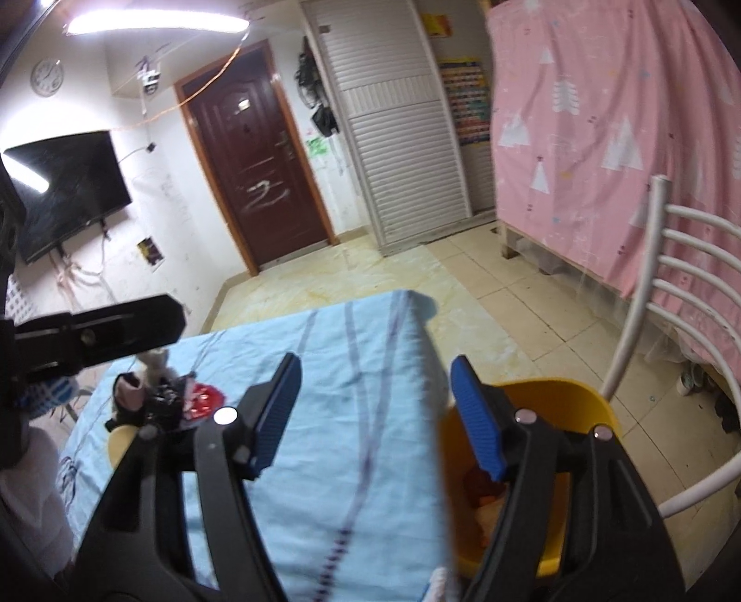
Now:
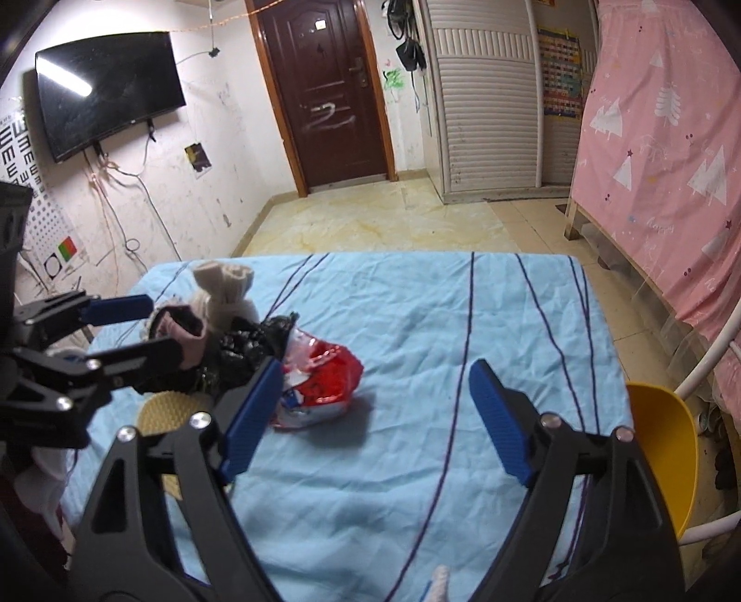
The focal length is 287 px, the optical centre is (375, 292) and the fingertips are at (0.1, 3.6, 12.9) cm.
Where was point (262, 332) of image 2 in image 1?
[173, 385]
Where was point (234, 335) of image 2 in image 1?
[159, 387]
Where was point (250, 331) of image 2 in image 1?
[168, 384]
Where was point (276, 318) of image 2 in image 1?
[185, 376]
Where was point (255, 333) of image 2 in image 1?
[170, 385]
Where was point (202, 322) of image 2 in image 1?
[140, 380]
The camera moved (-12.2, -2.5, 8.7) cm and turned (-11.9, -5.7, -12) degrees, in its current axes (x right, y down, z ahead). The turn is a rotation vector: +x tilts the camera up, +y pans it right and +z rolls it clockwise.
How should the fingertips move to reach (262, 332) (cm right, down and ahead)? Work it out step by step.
Match in image 1: (173, 385)
Lens distortion: too large to triangulate
Estimated depth: about 17.3 cm
Right of the camera: about -7.3 cm
Down from the camera: about 2.6 cm
From the fingertips = (right, down, depth) - fingertips = (-7.3, 2.6, 17.3) - (0.1, 3.6, 12.9) = (-7.4, -1.0, 4.4) cm
Between the fingers? no
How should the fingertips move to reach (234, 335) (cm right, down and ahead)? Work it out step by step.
Match in image 1: (159, 387)
Lens distortion: too large to triangulate
Estimated depth: about 17.4 cm
Right of the camera: about -9.4 cm
Down from the camera: about 2.9 cm
From the fingertips = (right, down, depth) - fingertips = (-9.4, 2.9, 17.4) - (0.1, 3.6, 12.9) = (-9.5, -0.7, 4.5) cm
Between the fingers? no
